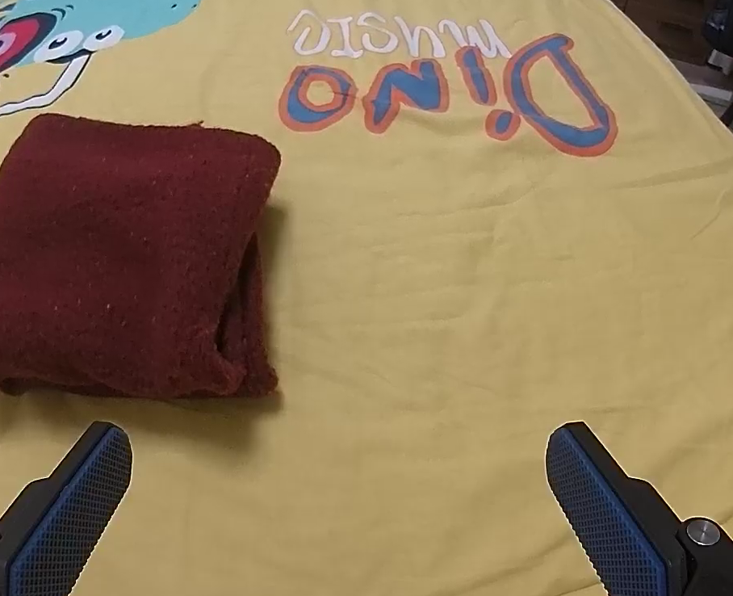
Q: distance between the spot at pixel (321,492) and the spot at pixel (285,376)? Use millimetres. 82 millimeters
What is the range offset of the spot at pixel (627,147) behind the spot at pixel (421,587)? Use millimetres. 192 millimeters
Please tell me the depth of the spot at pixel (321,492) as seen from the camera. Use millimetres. 290 millimeters
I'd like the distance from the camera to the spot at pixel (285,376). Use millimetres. 329 millimeters
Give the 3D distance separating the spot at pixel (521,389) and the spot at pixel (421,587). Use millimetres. 146 millimeters
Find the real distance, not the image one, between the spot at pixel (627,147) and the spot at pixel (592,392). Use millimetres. 283 millimeters
